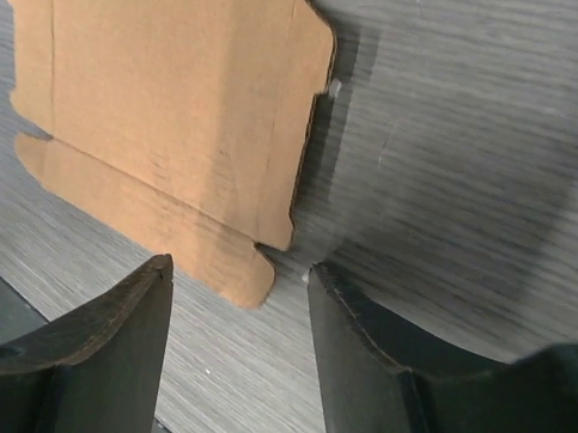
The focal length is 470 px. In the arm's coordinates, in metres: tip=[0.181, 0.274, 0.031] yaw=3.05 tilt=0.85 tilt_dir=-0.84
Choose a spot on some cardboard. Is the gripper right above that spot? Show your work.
Cardboard: pixel (170, 80)
Spot straight below the gripper: (271, 252)
Offset right in the picture ~ -0.045 m
Offset up in the picture ~ 0.055 m
Picture right, in the arm's axes = (cos(yaw), sin(yaw)) = (cos(3.05), sin(3.05)) = (-0.996, 0.091)
Picture up, in the arm's axes = (-sin(yaw), cos(yaw)) = (-0.091, -0.996)
Move = offset right * picture right + offset up * picture up = -0.045 * (-0.996, 0.091) + 0.055 * (-0.091, -0.996) = (0.040, -0.059) m
Target = tip + move = (0.181, 0.274) + (0.040, -0.059) = (0.221, 0.215) m
Distance to move = sqrt(0.040**2 + (-0.059)**2) = 0.071 m
Lined up (within 0.02 m)? 0.071 >= 0.02, so no
